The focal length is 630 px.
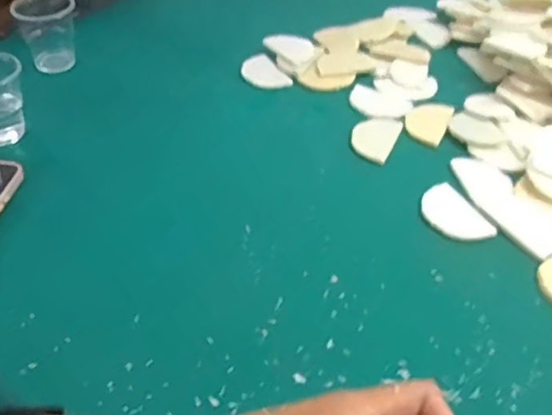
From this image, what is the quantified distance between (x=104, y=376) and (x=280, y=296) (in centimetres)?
14.3

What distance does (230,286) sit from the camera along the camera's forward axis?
49.6 centimetres

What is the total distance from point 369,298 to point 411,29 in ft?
1.43

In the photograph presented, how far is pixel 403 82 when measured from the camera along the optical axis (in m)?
0.71

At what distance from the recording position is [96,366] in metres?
0.43

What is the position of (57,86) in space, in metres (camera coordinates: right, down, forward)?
(-0.252, -0.139, 0.717)

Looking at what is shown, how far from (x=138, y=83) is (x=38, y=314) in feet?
1.15

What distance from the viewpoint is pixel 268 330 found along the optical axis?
46.2 centimetres

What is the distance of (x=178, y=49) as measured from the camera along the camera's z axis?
787mm

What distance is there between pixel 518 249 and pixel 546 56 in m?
0.24

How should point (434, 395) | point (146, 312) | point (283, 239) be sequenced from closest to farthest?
point (434, 395) < point (146, 312) < point (283, 239)

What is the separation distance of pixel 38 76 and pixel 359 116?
37.1 cm

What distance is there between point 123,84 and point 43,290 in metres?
0.32

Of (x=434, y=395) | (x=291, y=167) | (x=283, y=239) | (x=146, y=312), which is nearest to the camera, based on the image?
(x=434, y=395)

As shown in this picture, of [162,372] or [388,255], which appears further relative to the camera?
[388,255]

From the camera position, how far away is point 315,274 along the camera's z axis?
0.50 metres

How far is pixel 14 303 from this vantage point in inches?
18.42

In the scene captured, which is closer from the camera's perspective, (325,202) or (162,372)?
(162,372)

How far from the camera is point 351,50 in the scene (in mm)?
750

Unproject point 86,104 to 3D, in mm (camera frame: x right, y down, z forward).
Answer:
(-213, -115, 698)

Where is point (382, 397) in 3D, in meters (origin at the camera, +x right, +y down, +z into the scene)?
(0.045, 0.081, 0.271)

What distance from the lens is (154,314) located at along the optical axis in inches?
18.60

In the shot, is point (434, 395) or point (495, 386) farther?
point (495, 386)
